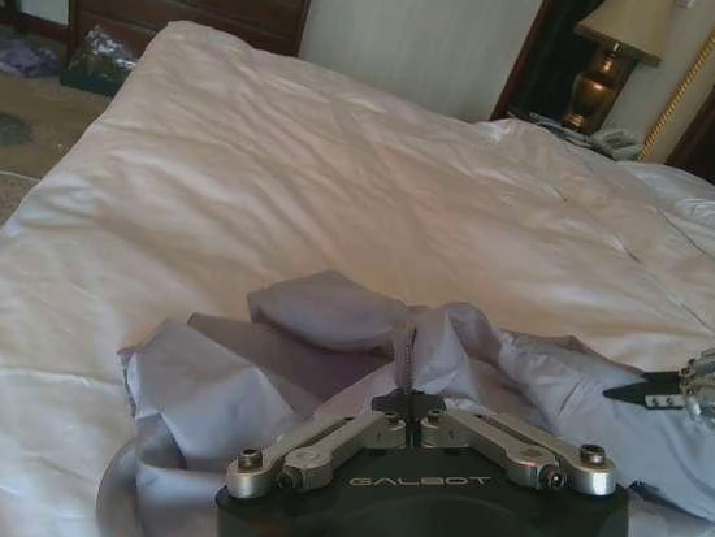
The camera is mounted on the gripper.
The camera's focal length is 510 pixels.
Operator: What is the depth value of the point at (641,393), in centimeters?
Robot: 40.3cm.
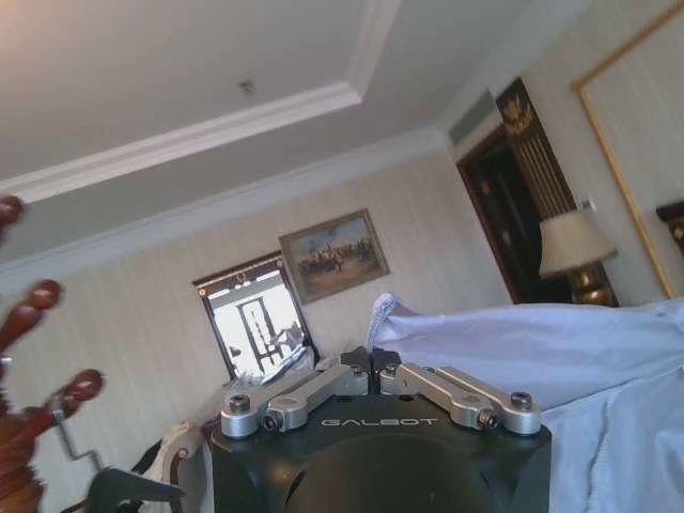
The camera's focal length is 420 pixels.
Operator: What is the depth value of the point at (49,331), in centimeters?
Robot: 321.8cm.
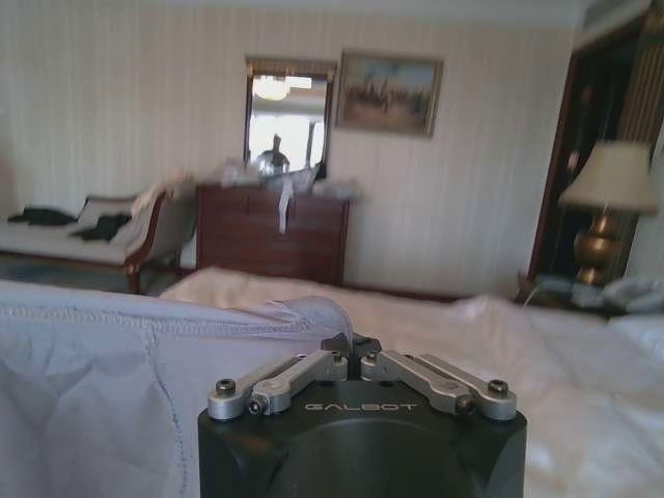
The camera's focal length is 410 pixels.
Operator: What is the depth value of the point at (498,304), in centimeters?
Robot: 143.6cm.
